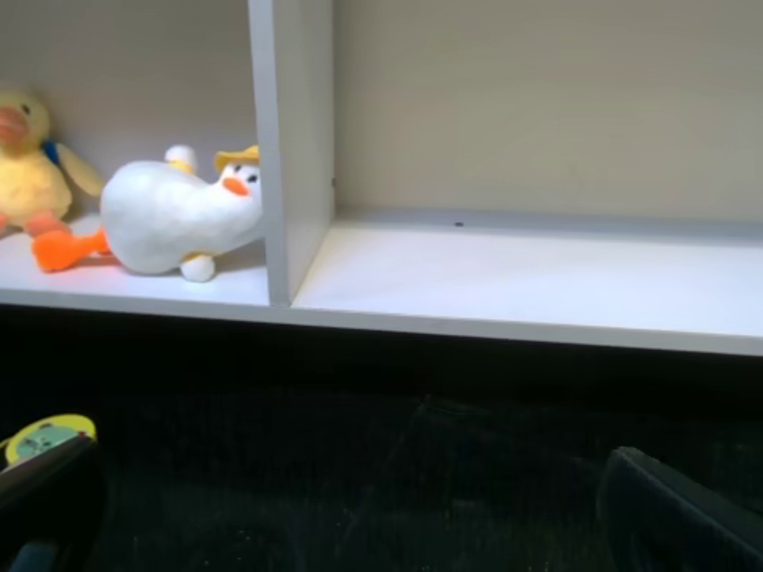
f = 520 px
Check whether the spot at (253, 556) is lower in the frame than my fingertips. Yes
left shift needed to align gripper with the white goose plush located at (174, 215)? Yes
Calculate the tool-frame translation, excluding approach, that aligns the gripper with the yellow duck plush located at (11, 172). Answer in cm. left: 27.9, down: 3.8
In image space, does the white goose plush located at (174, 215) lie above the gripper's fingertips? Yes
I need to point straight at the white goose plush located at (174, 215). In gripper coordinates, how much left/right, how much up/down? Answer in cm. left: 12.0, down: 4.1
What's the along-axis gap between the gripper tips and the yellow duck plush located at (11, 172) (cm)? 32.9
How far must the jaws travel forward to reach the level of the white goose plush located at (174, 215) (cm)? 24.1
